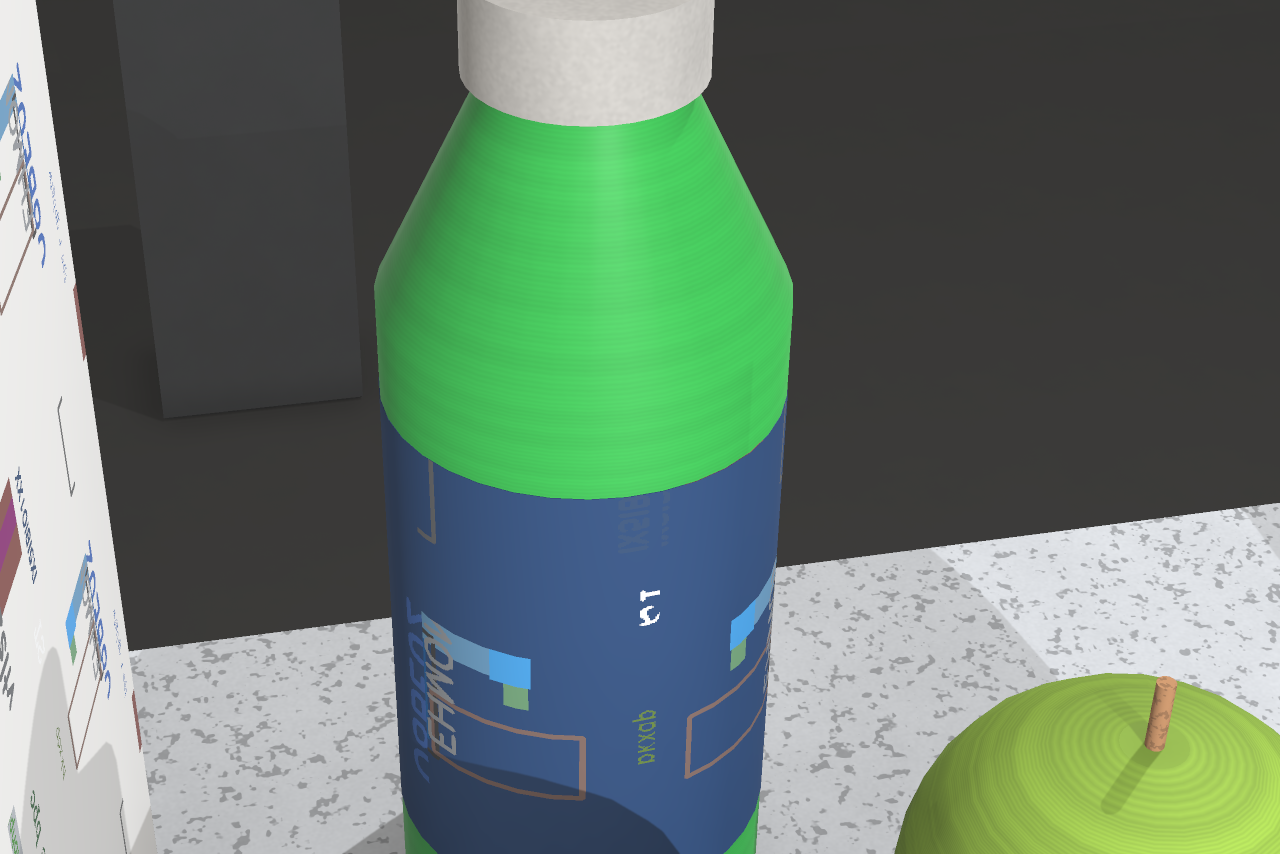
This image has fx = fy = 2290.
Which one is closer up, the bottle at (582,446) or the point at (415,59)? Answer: the bottle at (582,446)
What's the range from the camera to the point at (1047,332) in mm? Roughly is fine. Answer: 2045 mm
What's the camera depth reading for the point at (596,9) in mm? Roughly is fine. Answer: 254 mm
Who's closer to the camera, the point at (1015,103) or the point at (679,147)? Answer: the point at (679,147)
